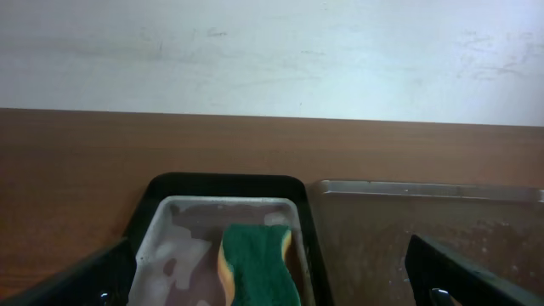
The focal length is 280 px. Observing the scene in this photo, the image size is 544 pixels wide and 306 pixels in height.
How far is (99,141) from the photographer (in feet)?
1.56

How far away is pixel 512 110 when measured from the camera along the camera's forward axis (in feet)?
2.26

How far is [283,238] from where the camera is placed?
276 mm

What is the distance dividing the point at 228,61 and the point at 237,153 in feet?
0.68

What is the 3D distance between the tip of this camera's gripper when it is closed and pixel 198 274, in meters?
0.20

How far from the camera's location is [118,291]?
0.279ft

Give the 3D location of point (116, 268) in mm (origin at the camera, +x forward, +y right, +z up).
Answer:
(84, -48, -35)

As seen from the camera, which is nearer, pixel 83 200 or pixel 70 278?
pixel 70 278

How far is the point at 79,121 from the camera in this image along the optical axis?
532 mm

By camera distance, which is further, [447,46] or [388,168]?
[447,46]

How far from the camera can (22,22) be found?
48.9cm

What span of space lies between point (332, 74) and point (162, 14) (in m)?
0.35

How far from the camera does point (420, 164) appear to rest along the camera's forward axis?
0.50 meters

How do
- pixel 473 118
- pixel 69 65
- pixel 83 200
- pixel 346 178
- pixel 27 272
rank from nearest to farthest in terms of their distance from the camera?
1. pixel 27 272
2. pixel 83 200
3. pixel 346 178
4. pixel 69 65
5. pixel 473 118

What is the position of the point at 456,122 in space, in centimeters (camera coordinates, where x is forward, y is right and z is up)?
(69.1, 46.1, 7.8)

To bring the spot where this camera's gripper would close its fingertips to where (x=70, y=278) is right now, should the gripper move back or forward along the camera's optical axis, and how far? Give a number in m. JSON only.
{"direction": "back", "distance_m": 0.029}

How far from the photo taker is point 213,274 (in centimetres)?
26.6

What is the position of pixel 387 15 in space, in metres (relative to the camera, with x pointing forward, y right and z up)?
(0.545, 0.226, 0.275)

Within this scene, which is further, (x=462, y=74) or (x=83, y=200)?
(x=462, y=74)

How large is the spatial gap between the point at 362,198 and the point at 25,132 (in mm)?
582

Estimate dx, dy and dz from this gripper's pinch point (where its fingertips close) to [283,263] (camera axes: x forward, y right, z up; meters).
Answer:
(0.155, 0.010, -0.066)

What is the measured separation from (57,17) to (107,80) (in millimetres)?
127

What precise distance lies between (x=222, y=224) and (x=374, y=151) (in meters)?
0.34

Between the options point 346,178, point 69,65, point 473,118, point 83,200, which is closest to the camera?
point 83,200

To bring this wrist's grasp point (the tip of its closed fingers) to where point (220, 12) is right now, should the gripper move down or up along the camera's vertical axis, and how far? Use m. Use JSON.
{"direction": "up", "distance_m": 0.298}

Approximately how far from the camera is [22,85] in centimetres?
54.1

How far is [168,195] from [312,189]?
19.7 cm
